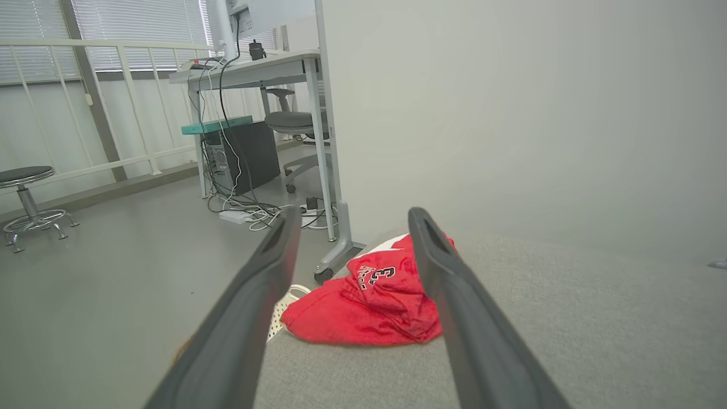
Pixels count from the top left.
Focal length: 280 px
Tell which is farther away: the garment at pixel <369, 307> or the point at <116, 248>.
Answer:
The point at <116, 248> is further.
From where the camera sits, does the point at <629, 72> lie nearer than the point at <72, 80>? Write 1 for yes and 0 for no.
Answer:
1
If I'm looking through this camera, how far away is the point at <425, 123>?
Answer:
Depth: 0.779m.
